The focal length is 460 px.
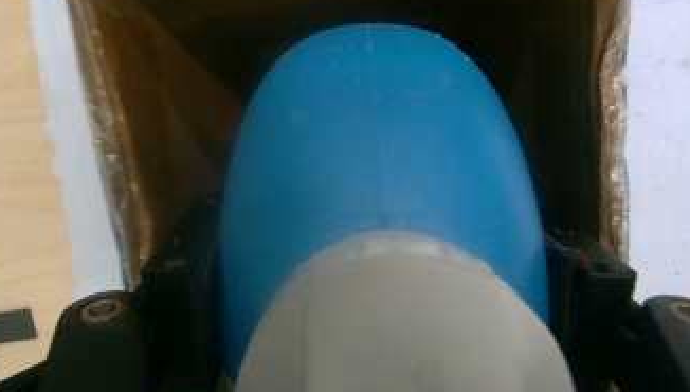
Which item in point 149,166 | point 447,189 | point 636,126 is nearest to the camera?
point 447,189

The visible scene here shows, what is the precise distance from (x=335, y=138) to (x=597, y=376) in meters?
0.058

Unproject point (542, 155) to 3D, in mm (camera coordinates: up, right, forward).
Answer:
(9, 43, 102)

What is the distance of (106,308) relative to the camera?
68 millimetres

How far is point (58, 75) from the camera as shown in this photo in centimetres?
25.2

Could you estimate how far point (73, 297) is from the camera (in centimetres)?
28.7

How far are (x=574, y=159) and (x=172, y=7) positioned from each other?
0.108 metres

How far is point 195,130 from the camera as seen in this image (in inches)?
5.10

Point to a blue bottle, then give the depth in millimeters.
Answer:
(382, 168), 68 millimeters

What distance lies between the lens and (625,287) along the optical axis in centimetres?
7.1

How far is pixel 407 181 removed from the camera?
0.068 meters

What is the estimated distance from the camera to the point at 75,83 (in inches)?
9.94

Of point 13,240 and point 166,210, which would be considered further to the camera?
point 13,240

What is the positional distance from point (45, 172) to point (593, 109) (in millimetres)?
301

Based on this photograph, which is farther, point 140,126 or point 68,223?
point 68,223

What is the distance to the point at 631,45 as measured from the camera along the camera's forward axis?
241mm

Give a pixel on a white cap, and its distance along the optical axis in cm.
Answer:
[405, 350], 5.4 cm

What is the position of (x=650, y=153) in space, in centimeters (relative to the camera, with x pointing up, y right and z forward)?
(2.2, 15.9, 24.8)

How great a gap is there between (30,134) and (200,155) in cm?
21.9
